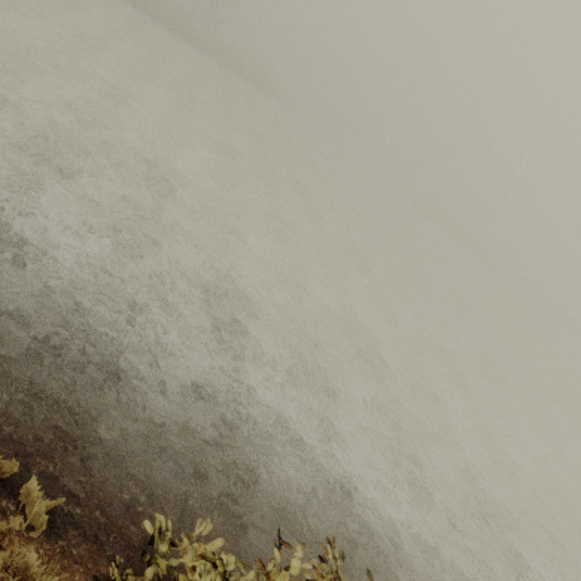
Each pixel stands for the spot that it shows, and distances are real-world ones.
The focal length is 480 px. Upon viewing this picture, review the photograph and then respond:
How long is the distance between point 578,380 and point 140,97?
3470cm

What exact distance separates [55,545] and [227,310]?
5.98 m

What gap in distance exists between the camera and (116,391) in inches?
246

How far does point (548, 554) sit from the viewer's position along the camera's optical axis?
1221 centimetres

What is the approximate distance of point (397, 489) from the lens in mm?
9527

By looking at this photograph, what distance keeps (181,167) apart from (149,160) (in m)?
1.51

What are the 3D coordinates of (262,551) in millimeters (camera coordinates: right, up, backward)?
(-386, -3141, -6162)

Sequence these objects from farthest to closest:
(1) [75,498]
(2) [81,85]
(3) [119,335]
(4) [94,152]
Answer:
(2) [81,85] → (4) [94,152] → (3) [119,335] → (1) [75,498]

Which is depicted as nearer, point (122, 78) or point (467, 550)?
point (467, 550)

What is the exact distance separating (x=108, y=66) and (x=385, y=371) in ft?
50.1

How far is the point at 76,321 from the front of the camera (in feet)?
21.7

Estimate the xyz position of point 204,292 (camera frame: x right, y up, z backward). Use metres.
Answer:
(-1.83, -0.02, -9.90)

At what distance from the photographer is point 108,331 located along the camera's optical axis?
22.8ft

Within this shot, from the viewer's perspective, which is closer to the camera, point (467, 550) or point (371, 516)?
point (371, 516)

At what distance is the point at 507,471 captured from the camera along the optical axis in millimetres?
14421

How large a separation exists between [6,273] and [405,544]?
295 inches

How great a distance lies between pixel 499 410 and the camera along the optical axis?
18670mm

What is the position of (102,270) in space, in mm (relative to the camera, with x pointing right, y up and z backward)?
(-3294, 359, -7928)

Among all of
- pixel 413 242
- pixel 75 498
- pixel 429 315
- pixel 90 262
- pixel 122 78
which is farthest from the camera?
pixel 413 242

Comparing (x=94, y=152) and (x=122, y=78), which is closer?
(x=94, y=152)

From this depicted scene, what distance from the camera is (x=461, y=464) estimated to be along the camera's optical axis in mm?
12578
